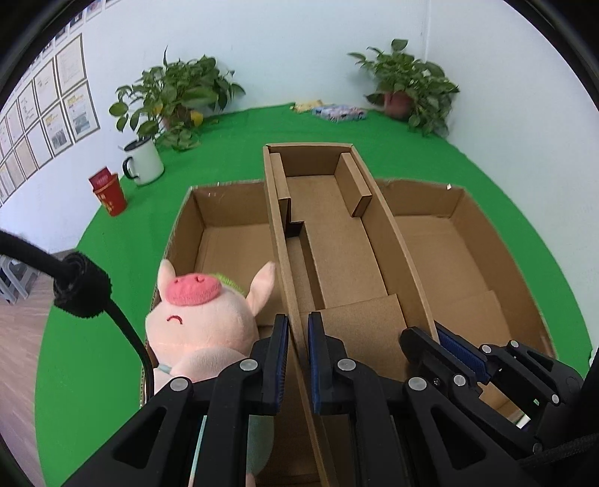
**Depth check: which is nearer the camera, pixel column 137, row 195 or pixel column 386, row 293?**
pixel column 386, row 293

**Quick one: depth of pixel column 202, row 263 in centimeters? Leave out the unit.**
29.6

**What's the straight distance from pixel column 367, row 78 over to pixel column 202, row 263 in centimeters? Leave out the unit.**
105.3

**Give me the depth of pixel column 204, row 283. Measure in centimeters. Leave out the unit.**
16.0

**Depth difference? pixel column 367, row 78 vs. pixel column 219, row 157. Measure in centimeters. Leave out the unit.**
24.5

